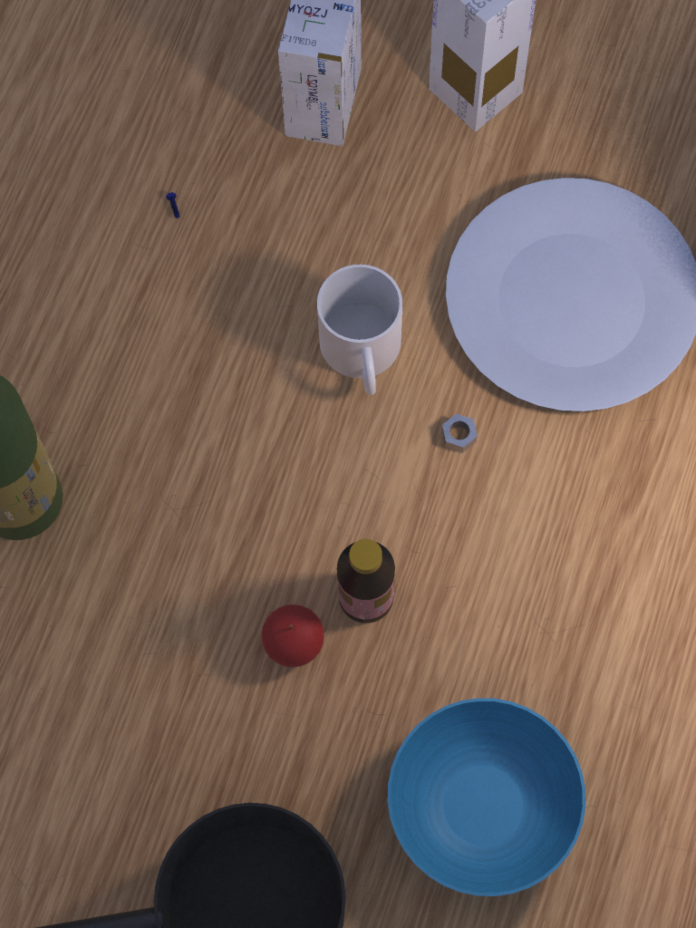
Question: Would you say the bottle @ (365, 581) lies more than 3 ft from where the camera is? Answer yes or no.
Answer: Yes

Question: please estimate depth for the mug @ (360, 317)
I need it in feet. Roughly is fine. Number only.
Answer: 6

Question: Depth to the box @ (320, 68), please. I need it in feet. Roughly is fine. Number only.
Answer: 6

